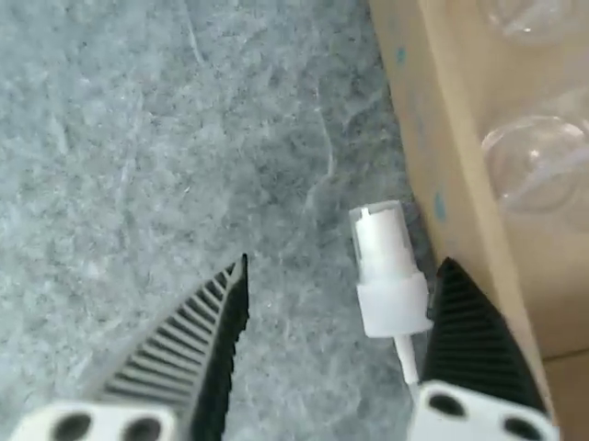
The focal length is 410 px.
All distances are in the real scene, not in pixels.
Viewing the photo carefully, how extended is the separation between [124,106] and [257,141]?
59 millimetres

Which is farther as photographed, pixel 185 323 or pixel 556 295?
pixel 556 295

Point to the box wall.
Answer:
[460, 184]

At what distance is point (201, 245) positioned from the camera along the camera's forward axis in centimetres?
16.5

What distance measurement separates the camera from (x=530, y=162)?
0.155m

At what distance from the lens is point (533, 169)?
0.509 feet

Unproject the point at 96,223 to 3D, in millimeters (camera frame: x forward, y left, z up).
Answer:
(170, 80, 0)

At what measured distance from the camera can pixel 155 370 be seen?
3.41 inches

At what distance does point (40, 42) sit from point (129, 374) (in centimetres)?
16.6

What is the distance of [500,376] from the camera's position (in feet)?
0.271

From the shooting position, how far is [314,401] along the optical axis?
0.154m

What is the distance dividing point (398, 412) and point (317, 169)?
9.5 centimetres

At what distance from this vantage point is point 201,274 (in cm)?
16.3

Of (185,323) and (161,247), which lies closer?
(185,323)

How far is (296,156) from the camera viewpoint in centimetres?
16.4

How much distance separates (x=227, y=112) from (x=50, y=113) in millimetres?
77

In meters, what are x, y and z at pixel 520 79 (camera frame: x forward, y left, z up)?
(0.159, -0.087, 0.055)
